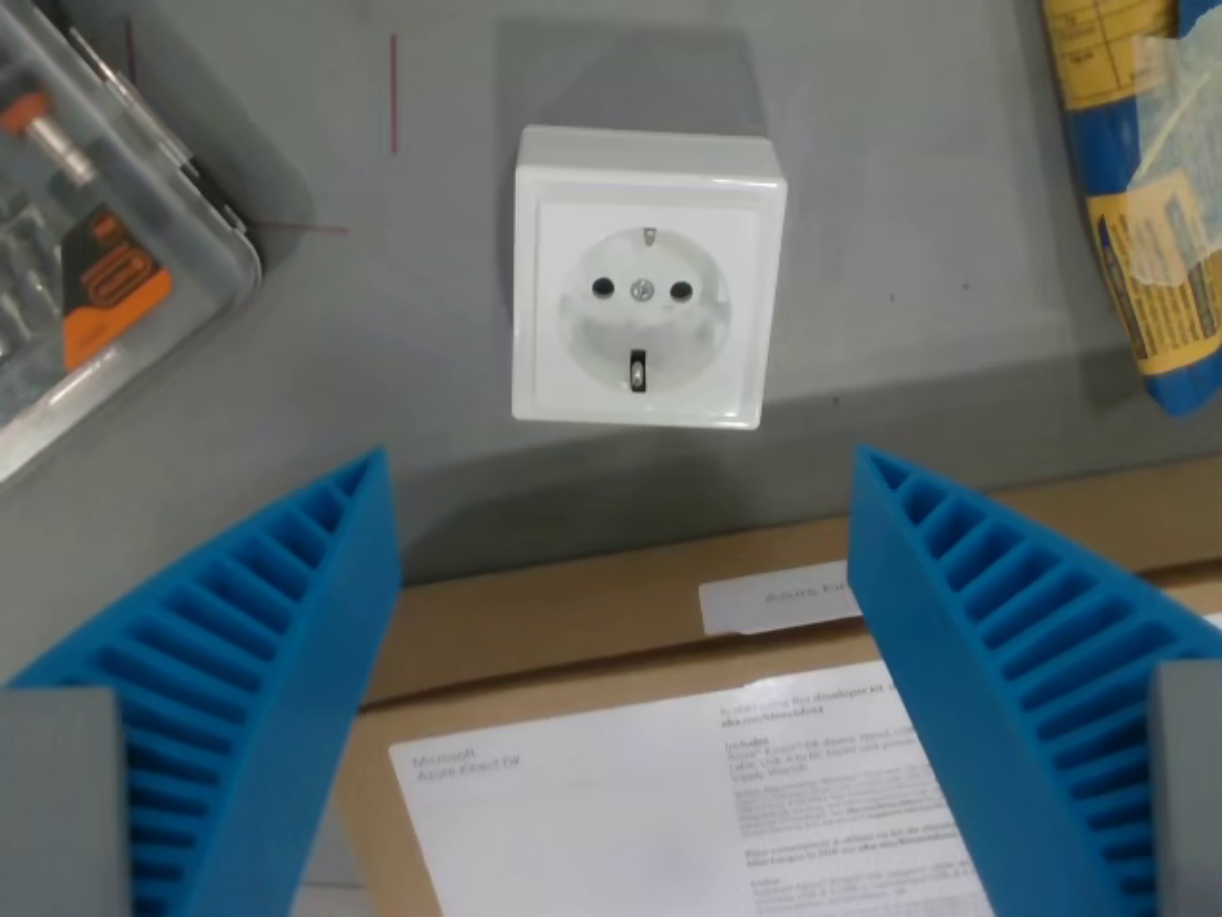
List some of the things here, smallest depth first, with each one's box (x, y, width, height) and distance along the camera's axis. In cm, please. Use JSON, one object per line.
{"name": "white power socket", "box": [512, 126, 275, 302], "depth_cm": 27.7}
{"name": "blue and yellow package", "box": [1043, 0, 179, 415], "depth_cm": 28.5}
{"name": "clear plastic toolbox", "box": [0, 0, 262, 481], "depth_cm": 28.6}
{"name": "brown cardboard box", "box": [336, 565, 886, 352], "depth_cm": 31.5}
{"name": "brown cardboard box", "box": [367, 457, 855, 246], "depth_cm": 31.9}

